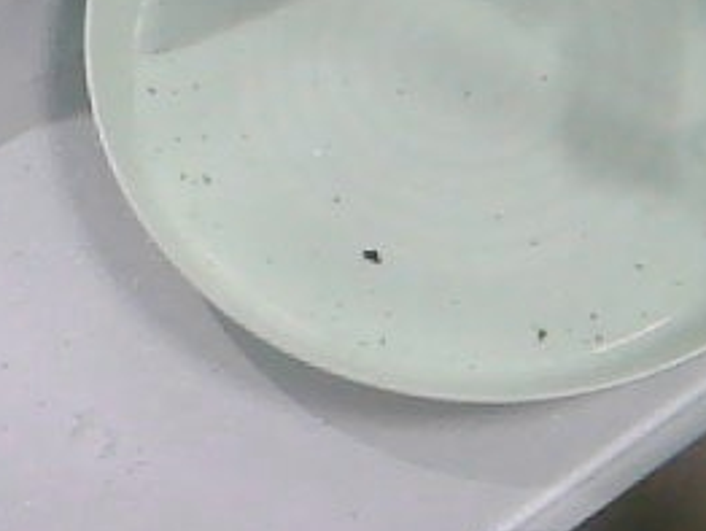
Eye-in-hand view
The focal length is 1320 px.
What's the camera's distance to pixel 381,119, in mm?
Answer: 331
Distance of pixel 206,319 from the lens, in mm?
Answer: 317
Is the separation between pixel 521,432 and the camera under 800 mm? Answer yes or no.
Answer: yes
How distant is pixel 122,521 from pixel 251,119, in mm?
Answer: 104
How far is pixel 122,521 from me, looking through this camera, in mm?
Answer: 301
